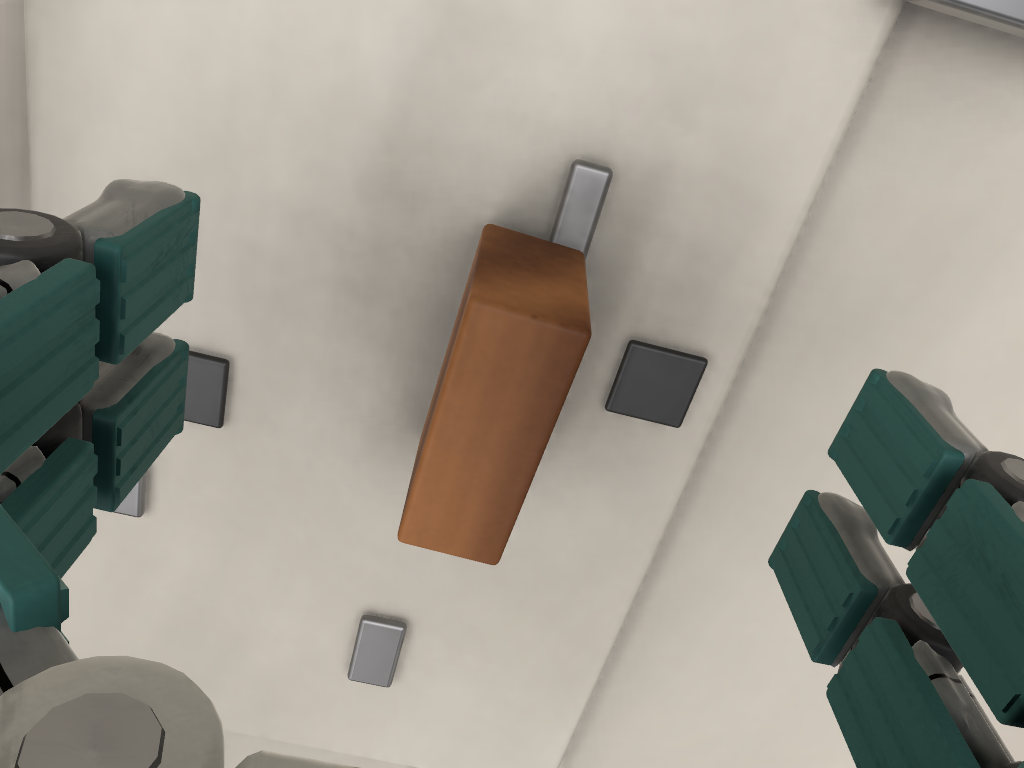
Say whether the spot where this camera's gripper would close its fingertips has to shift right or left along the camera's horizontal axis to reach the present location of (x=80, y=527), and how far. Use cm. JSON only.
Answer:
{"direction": "left", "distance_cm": 6.5}

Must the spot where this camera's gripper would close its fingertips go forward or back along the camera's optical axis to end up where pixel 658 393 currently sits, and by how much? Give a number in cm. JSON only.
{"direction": "forward", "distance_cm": 10.2}

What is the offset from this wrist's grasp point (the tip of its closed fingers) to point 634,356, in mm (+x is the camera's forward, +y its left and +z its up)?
(96, -37, 11)

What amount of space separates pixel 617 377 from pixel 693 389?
0.96 inches

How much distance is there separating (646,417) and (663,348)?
24mm

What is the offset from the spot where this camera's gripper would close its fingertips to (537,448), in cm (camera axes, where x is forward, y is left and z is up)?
(5.4, -0.6, -1.4)

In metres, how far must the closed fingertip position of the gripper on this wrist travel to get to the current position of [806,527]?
0.06

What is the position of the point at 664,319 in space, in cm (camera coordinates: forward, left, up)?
(24.2, -4.6, 2.0)

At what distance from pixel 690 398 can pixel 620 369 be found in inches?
0.97

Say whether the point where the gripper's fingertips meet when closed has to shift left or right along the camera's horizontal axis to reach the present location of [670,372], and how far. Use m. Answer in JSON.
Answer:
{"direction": "right", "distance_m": 0.048}

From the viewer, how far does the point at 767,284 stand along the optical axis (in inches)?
9.28

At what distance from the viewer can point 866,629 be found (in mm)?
128

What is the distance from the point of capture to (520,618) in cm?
30.2

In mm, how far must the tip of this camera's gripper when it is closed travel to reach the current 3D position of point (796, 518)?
61

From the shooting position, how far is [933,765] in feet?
0.35

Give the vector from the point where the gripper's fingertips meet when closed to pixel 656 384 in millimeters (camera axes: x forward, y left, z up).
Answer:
(100, -44, 2)

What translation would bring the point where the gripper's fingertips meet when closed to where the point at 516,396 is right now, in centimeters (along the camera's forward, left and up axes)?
(4.6, 0.0, -0.1)

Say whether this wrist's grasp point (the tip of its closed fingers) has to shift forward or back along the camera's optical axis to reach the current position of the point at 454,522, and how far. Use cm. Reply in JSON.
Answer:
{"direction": "forward", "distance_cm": 6.8}

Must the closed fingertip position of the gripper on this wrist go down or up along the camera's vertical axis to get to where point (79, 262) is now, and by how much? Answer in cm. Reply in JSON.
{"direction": "up", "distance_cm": 1.8}

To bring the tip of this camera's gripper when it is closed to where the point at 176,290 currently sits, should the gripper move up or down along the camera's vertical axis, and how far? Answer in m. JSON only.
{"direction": "up", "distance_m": 0.018}
